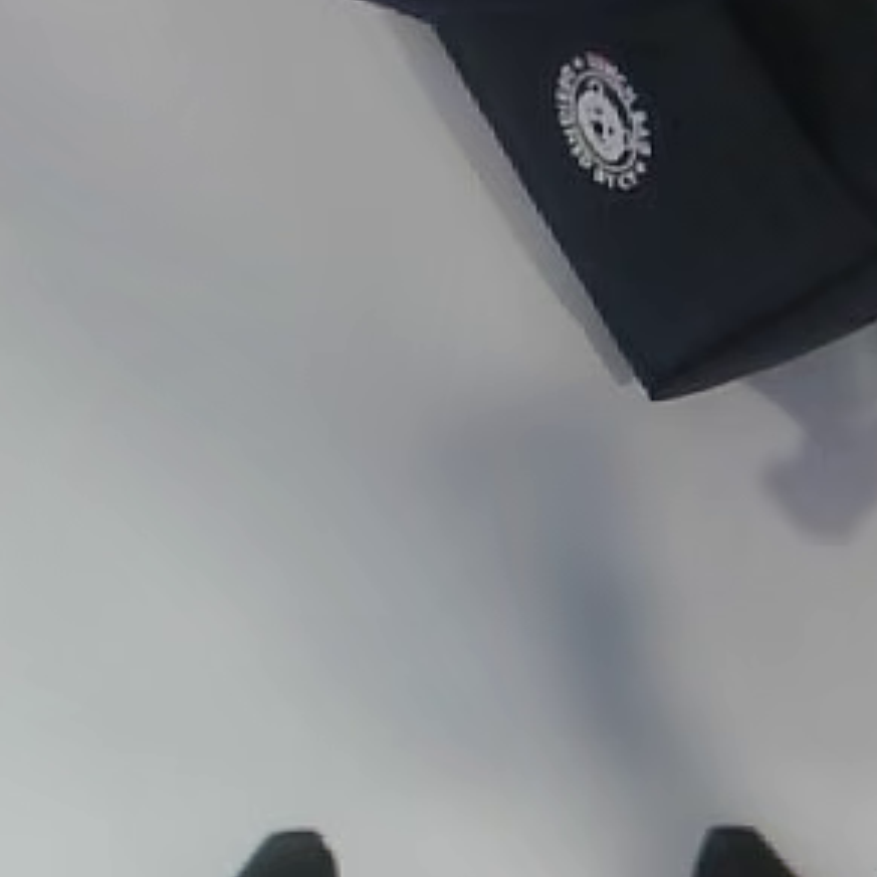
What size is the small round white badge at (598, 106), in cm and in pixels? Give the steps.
Real size ~ 3.5 cm
Endpoints: (581, 55), (627, 192)
Apparent size = sqrt((627 - 581)**2 + (192 - 55)**2) = 145 px
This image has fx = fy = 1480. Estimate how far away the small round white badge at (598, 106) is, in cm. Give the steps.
Distance = focal length * real size / apparent size = 1480 * 3.5 / 145 = 35.7 cm
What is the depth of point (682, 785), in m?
0.435
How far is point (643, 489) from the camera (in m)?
0.441
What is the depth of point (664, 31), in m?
0.342
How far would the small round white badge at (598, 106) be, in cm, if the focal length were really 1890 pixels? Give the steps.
Distance = focal length * real size / apparent size = 1890 * 3.5 / 145 = 45.6 cm
